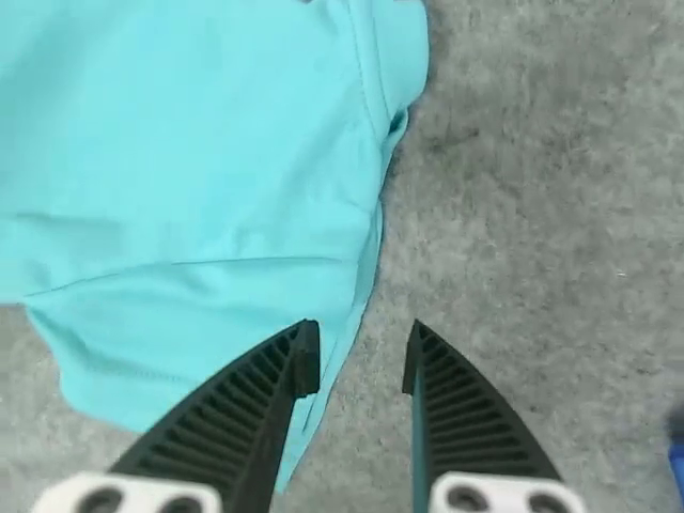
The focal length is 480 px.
the point at (15, 62) z-depth (metres) ... 0.198
the point at (495, 143) depth value (metres) ... 0.208
viewer distance to the point at (609, 133) (metres) ... 0.208
